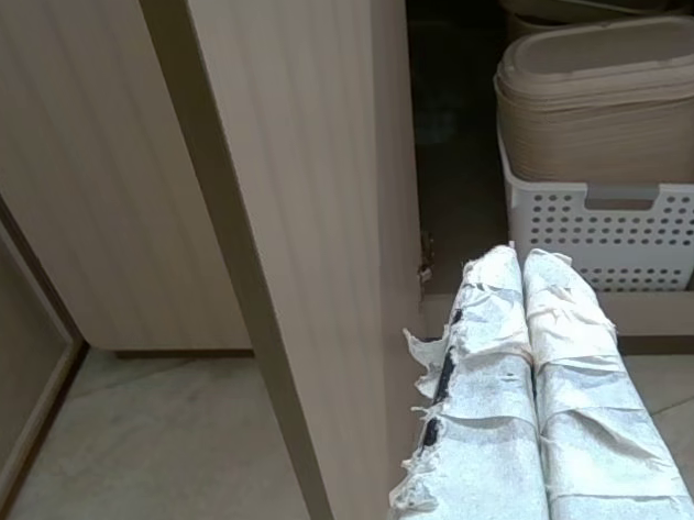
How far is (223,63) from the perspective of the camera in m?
0.245

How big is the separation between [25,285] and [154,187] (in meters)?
0.239

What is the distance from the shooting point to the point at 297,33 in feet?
1.094

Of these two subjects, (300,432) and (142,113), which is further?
(142,113)

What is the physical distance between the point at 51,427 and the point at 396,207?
1.899 feet

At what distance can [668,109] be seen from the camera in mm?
725

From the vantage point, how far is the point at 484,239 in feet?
3.162

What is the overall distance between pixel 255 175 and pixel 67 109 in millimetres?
559

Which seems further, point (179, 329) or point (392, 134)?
point (179, 329)

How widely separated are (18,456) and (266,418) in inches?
11.31

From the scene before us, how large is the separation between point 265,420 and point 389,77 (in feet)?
1.589

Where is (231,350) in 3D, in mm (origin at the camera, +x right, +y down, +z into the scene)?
(-155, 126, 1016)

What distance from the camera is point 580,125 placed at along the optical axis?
75.2cm

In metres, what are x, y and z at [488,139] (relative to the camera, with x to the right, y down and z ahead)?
(0.223, -0.188, 1.117)

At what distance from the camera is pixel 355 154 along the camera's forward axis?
469 mm

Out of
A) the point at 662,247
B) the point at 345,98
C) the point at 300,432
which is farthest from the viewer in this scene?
the point at 662,247

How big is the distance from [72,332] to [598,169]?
716 mm

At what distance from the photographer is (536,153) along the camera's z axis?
2.591ft

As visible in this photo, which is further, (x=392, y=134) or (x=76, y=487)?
(x=76, y=487)

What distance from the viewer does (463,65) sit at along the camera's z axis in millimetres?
1220

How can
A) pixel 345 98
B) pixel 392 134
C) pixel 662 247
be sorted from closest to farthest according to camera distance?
pixel 345 98 → pixel 392 134 → pixel 662 247

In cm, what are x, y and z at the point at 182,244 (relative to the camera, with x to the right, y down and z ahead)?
(-18.6, -1.6, 87.4)

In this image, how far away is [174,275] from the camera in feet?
2.983
